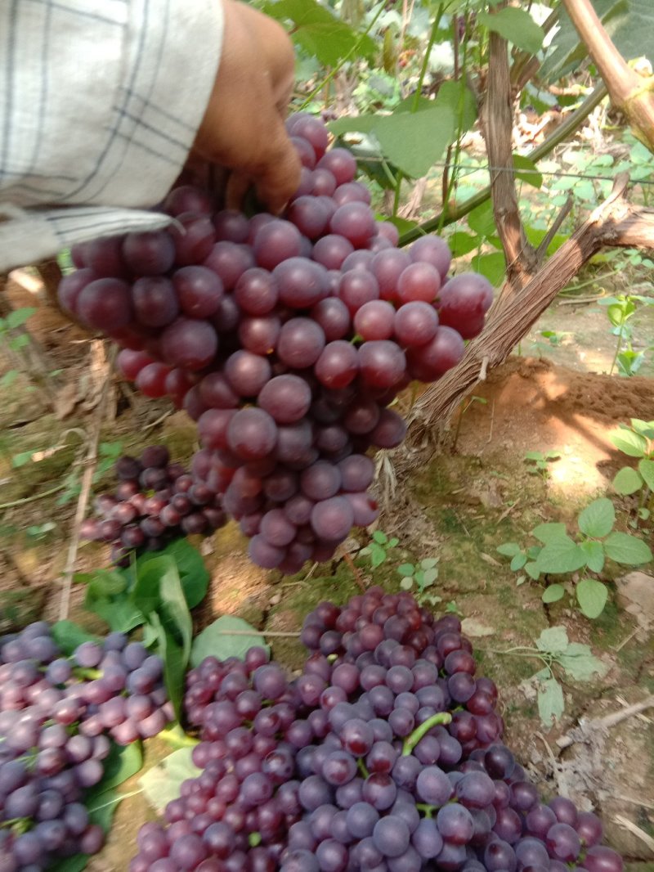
<question>Which one is more distant from the lens: the large grape bunch near (282, 341) or the spot at (112, 675)?</question>
<answer>The spot at (112, 675) is farther.</answer>
<question>How much farther away does the spot at (480, 453) sit than the small green seedling near (562, 658)? (in cm) A rough figure will do.</question>
<answer>The spot at (480, 453) is 17 cm farther back.</answer>
<question>From the camera's point of view, is the spot at (217, 554) or the spot at (344, 258) farther away?</question>
<answer>That's the spot at (217, 554).</answer>
<question>What's the camera depth reading for the twig on ground near (82, 492)? (in cm) A rough figure will do.</question>
<answer>Maybe 67 cm.</answer>
